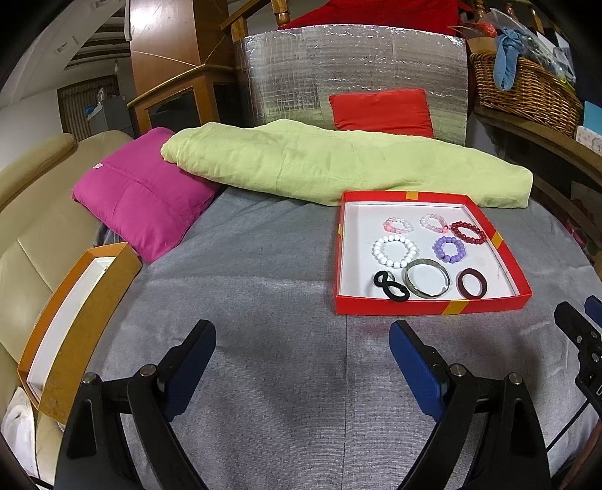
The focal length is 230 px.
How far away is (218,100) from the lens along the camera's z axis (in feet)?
2.403

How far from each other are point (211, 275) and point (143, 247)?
0.614 feet

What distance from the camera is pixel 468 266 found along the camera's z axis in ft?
0.862

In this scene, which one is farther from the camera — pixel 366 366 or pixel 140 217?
pixel 140 217

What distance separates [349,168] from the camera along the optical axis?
0.419m

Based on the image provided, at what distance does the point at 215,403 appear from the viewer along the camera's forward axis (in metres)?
0.182

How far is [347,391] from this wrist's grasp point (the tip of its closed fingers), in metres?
0.109

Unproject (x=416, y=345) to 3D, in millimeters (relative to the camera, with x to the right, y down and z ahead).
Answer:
(47, 35, 81)

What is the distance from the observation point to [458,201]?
0.372 metres

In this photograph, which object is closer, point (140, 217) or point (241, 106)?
point (140, 217)

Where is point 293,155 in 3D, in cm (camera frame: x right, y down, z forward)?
(-1.4, -20.5, 42.6)

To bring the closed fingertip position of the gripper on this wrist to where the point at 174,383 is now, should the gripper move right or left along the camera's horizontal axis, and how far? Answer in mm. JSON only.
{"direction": "left", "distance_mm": 42}

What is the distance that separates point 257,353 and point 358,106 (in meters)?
0.920

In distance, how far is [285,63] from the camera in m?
0.709

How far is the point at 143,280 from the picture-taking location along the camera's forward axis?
0.347m

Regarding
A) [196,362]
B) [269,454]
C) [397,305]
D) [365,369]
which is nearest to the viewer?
[196,362]

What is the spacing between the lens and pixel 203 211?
19.11 inches

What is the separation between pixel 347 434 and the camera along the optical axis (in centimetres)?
15.0

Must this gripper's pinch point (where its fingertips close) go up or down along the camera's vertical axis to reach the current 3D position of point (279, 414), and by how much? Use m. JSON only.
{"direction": "down", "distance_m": 0.104}

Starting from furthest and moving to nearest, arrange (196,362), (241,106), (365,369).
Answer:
(241,106) > (365,369) > (196,362)

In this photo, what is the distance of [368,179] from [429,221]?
0.141 m

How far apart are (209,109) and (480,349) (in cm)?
100.9

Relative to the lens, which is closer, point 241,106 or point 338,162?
point 338,162

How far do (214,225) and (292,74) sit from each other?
0.784 m

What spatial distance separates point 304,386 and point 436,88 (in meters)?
1.097

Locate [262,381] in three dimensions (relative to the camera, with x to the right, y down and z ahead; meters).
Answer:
(-0.036, 0.118, 0.199)

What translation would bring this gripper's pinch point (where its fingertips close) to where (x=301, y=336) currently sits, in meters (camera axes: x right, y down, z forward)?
(0.002, 0.048, 0.105)
